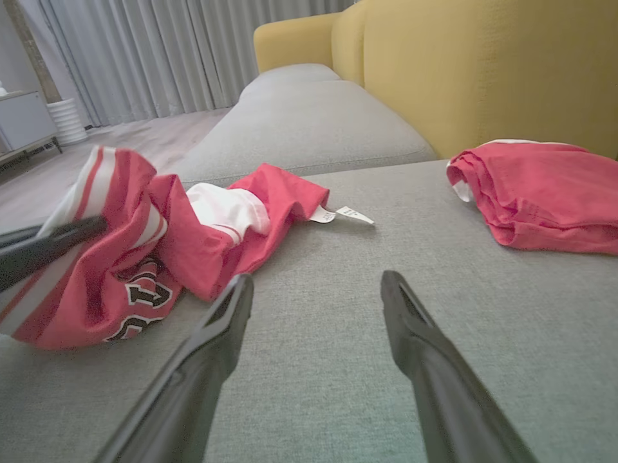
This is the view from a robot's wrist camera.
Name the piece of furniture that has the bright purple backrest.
The sofa, but its backrest is yellow, not purple.
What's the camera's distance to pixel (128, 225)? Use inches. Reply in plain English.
Seen from the camera, pixel (128, 225) lies at a depth of 7.6 inches.
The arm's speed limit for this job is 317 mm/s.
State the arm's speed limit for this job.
The arm's speed limit is 317 mm/s.
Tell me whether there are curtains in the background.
Yes, curtains hang in the background.
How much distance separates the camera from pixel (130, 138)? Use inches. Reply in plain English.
The range from the camera to pixel (130, 138) is 106.7 inches.
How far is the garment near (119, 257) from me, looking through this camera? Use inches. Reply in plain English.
Relative to the camera, the garment near (119, 257) sits at a depth of 7.8 inches.
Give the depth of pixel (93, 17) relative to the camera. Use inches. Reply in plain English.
Pixel (93, 17) has a depth from the camera of 120.1 inches.
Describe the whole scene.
Two gripper fingers reach over a grey seat cushion on a sofa with a yellow back. A crumpled red and white garment lies on the left, where another dark tool touches it, and a folded red cloth sits on the right. Curtains and a light wooden floor are visible behind.
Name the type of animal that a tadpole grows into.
A frog or toad.
